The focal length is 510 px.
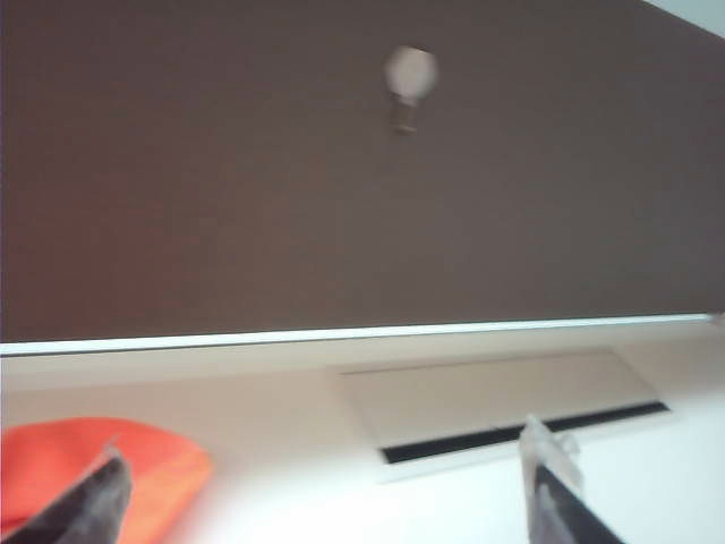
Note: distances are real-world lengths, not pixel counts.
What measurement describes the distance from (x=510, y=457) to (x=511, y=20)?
0.341 metres

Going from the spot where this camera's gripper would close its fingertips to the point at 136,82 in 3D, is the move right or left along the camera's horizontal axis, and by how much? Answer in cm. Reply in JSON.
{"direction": "left", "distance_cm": 11.9}

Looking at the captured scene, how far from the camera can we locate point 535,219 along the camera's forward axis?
49.2 cm

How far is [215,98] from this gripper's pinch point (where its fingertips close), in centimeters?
26.6

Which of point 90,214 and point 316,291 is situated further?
point 316,291

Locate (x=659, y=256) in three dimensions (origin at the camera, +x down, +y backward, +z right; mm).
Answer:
(-20, -628, 349)

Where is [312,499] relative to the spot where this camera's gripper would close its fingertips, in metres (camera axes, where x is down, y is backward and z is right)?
(0.115, -0.255, -0.031)

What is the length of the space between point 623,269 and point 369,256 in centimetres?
34.9

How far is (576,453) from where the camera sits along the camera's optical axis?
0.466m

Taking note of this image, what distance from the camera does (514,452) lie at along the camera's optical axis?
44.5 cm

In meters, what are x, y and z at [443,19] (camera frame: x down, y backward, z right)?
(-0.163, -0.333, 0.046)

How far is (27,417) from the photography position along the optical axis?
13.17 inches

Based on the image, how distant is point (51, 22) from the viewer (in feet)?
0.818

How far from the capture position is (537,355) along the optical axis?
58.3 cm

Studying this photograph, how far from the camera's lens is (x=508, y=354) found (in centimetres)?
56.5

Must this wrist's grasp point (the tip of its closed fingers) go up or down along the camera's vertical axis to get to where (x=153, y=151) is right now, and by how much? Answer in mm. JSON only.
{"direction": "up", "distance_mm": 111}

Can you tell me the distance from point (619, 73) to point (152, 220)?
37.7cm

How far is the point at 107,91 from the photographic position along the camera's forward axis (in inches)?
10.97

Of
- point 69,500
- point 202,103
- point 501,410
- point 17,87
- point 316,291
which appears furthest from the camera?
point 501,410

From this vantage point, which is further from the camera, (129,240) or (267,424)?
(267,424)

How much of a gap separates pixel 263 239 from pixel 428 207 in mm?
139

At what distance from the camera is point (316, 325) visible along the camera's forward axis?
18.13 inches

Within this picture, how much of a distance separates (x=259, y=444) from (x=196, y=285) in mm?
125

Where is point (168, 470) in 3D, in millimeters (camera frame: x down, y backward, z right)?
(112, -294, -116)

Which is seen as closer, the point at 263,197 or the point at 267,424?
the point at 263,197

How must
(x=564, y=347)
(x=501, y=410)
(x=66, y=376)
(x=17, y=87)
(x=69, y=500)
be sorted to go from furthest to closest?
(x=564, y=347) → (x=501, y=410) → (x=66, y=376) → (x=17, y=87) → (x=69, y=500)

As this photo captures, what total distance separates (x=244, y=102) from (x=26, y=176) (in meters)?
0.128
